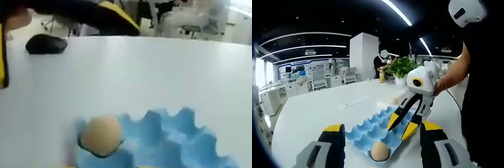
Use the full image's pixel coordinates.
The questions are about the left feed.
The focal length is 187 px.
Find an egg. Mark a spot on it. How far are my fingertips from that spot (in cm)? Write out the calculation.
Where the fingertips would meet: pixel (122, 157), depth ≈ 12.8 cm
Egg: pixel (102, 135), depth ≈ 15.7 cm
Forward = object depth − fingertip depth = 15.7 − 12.8 = 2.9 cm
Right of the fingertips ≈ -1.5 cm
Down from the fingertips ≈ -0.8 cm
Distance = √(forward² + right² + down²) = √(2.9² + (-1.5)² + (-0.8)²) = 3.4 cm
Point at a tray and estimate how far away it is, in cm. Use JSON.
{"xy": [193, 146], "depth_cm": 17.5}
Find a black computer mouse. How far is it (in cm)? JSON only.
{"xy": [46, 44], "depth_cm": 39.4}
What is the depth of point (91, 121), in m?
0.169
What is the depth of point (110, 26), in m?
0.177
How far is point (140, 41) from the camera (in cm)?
50.7
